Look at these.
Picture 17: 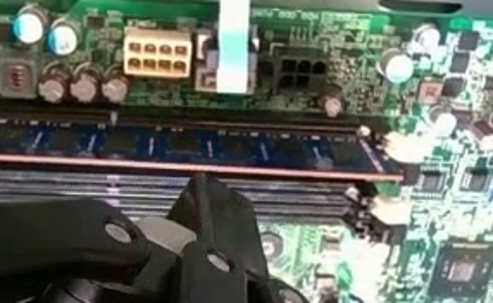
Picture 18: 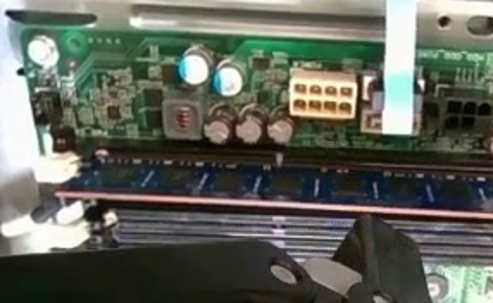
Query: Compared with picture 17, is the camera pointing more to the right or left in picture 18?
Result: Left
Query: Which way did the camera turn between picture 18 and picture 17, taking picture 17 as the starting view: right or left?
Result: Left
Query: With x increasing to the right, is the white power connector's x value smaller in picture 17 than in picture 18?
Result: Yes
